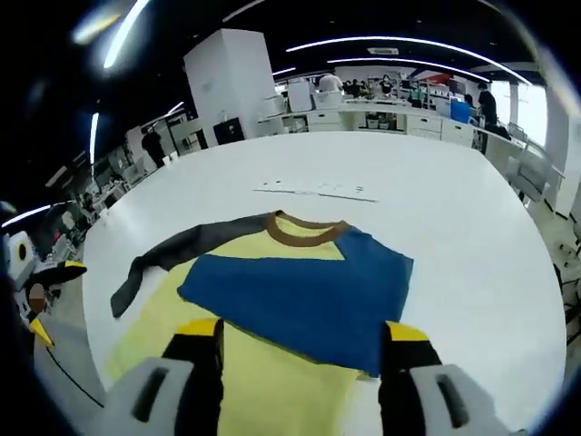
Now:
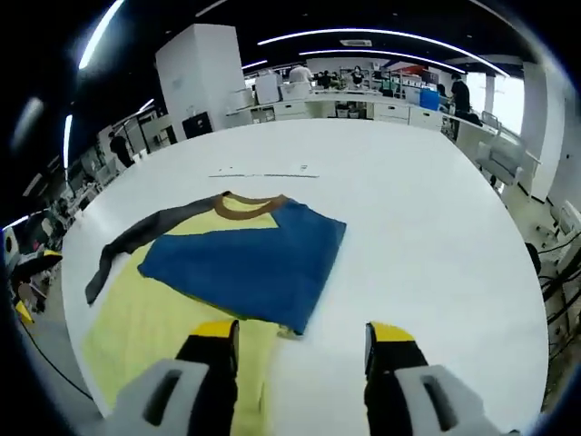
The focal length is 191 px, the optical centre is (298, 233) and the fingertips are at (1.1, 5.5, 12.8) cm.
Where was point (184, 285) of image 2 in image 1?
[233, 316]
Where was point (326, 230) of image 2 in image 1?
[395, 266]
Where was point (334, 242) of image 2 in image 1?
[404, 280]
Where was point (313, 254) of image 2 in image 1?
[384, 293]
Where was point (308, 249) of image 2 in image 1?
[377, 287]
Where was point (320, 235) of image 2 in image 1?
[390, 272]
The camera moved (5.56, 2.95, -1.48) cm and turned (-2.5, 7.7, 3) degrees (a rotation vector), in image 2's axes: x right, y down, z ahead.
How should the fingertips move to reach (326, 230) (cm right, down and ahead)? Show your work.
In image 1: (395, 266)
Lens distortion: too large to triangulate
Depth by eye ≈ 24.8 cm
Right of the camera = (x − centre x) × depth / focal length = (326 − 298) × 24.8 / 191 = 3.6 cm
Down from the camera = (y − centre y) × depth / focal length = (230 − 233) × 24.8 / 191 = -0.4 cm
Offset = (right, down, depth) − fingertips = (3.6, -0.4, 24.8) − (1.1, 5.5, 12.8) = (2.5, -5.9, 12.0) cm
Would the fingertips close on that exact spot? no
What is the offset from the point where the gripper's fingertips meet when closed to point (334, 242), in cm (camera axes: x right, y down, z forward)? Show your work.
In image 1: (404, 280)
Lens distortion: too large to triangulate
Depth by eye ≈ 23.0 cm
Right of the camera = (x − centre x) × depth / focal length = (334 − 298) × 23.0 / 191 = 4.3 cm
Down from the camera = (y − centre y) × depth / focal length = (242 − 233) × 23.0 / 191 = 1.1 cm
Offset = (right, down, depth) − fingertips = (4.3, 1.1, 23.0) − (1.1, 5.5, 12.8) = (3.2, -4.4, 10.2) cm
Would the fingertips close on that exact spot? no
